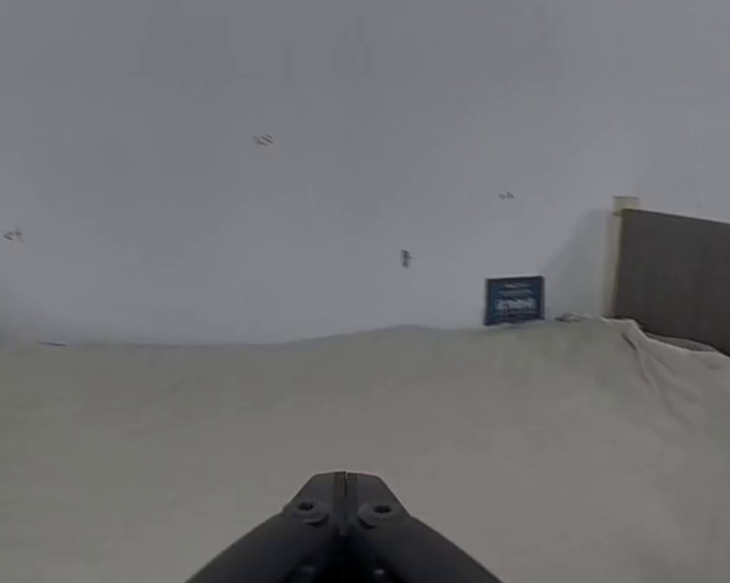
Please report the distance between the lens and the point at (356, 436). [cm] About 69.9 cm.
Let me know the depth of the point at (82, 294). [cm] About 106.1 cm.
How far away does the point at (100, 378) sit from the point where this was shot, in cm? About 84.0 cm.
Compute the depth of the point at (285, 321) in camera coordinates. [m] About 1.174 m.
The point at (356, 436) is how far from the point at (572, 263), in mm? About 897 mm.
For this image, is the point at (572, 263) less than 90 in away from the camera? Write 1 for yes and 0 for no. 1
